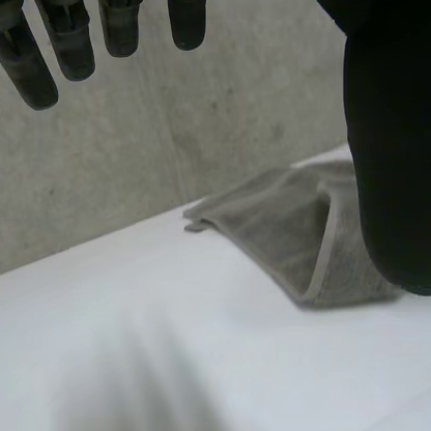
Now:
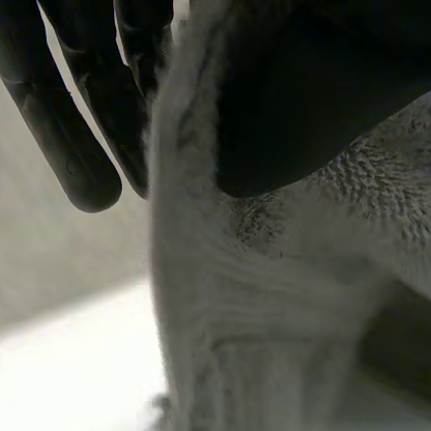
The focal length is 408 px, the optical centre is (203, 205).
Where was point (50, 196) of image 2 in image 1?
[28, 144]
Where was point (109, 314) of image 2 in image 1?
[90, 259]
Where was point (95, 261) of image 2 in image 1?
[76, 211]
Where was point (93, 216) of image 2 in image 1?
[73, 165]
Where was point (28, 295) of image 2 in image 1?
[8, 245]
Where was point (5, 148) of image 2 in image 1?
out of view
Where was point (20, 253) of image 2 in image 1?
out of view
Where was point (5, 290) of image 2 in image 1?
out of view
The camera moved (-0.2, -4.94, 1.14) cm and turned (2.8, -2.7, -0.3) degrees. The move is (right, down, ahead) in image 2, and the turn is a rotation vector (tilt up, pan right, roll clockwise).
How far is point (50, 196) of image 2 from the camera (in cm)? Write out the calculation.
Match in image 1: (28, 144)
Lens distortion: small
Without the rotation = (28, 144) rotated by (-2.8, 2.7, 0.3) degrees = (52, 164)
Shift in y = 164 - 196 = -32 px
Pixels from centre = 164 - 205 = -41 px
Depth = (focal length * move down - pixels from centre * move ahead) / shift = (408 * (-4.94) - (-41) * 1.14) / (-32) = (-2015.52 - (-46.74)) / (-32) = -1968.78 / (-32) = 61.5 cm
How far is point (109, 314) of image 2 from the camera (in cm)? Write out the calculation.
Match in image 1: (90, 259)
Lens distortion: small
Without the rotation = (90, 259) rotated by (-2.8, 2.7, 0.3) degrees = (109, 278)
Shift in y = 278 - 314 = -36 px
Pixels from centre = 278 - 205 = 73 px
Depth = (focal length * move down - pixels from centre * move ahead) / shift = (408 * (-4.94) - 73 * 1.14) / (-36) = (-2015.52 - 83.22) / (-36) = -2098.74 / (-36) = 58.3 cm
